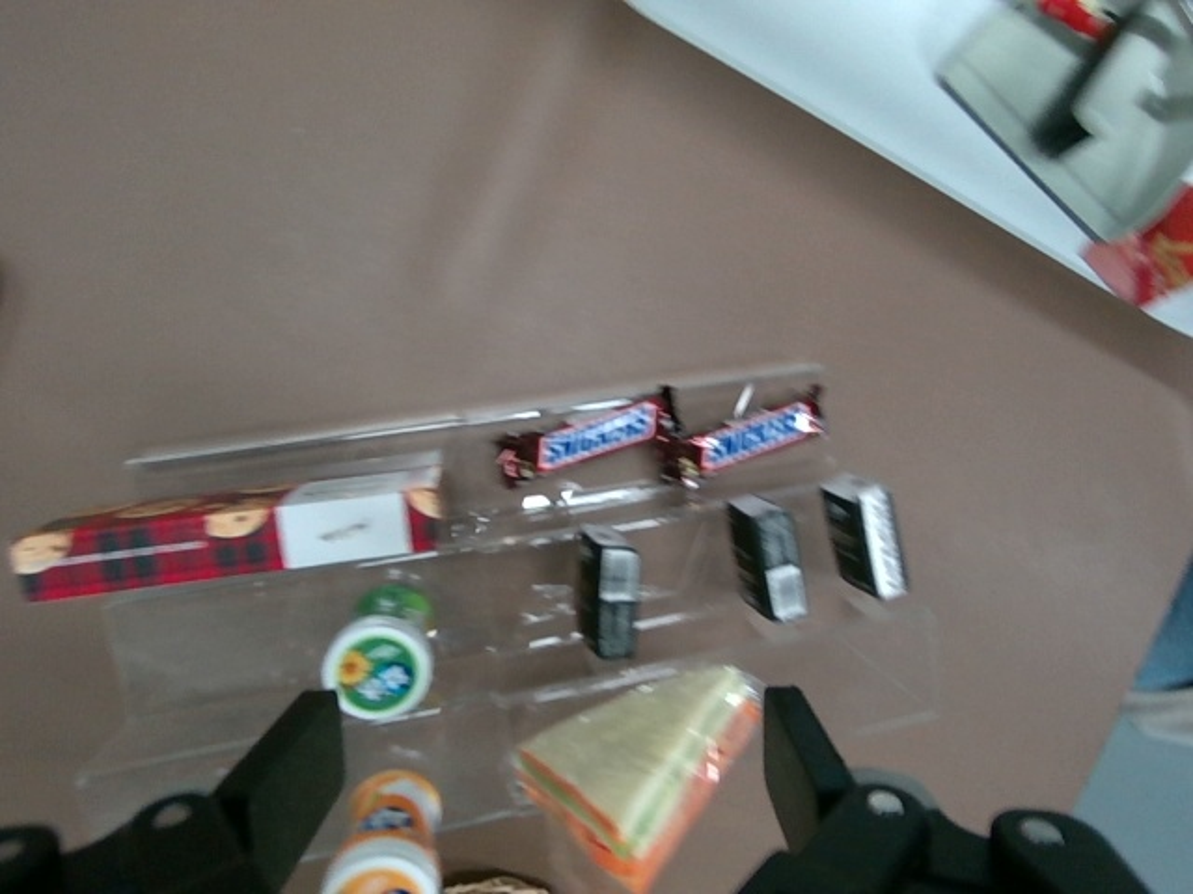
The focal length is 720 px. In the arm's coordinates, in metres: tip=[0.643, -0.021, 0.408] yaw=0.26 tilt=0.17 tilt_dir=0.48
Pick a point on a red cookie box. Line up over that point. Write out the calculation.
Red cookie box: pixel (370, 516)
Going straight down, the gripper lands at: (508, 476)
Offset right in the image ~ -0.087 m
Offset up in the image ~ -0.012 m
Image right, in the arm's axes = (cos(yaw), sin(yaw)) = (cos(0.26), sin(0.26)) = (0.966, 0.257)
Image up, in the arm's axes = (-sin(yaw), cos(yaw)) = (-0.257, 0.966)
Move = offset right * image right + offset up * image up = -0.087 * (0.966, 0.257) + (-0.012) * (-0.257, 0.966) = (-0.081, -0.034) m
Goal = tip + move = (0.643, -0.021) + (-0.081, -0.034) = (0.562, -0.055) m
Length of the move = sqrt((-0.081)**2 + (-0.034)**2) = 0.088 m
Lined up to begin with (within 0.02 m)? 0.088 >= 0.02, so no
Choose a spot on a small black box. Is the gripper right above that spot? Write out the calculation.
Small black box: pixel (768, 568)
Going straight down, the gripper lands at: (508, 476)
Offset right in the image ~ 0.159 m
Offset up in the image ~ -0.053 m
Image right, in the arm's axes = (cos(yaw), sin(yaw)) = (cos(0.26), sin(0.26)) = (0.966, 0.257)
Image up, in the arm's axes = (-sin(yaw), cos(yaw)) = (-0.257, 0.966)
Move = offset right * image right + offset up * image up = 0.159 * (0.966, 0.257) + (-0.053) * (-0.257, 0.966) = (0.167, -0.010) m
Goal = tip + move = (0.643, -0.021) + (0.167, -0.010) = (0.810, -0.031) m
Length of the move = sqrt(0.167**2 + (-0.010)**2) = 0.167 m
Lined up (within 0.02 m)? 0.167 >= 0.02, so no
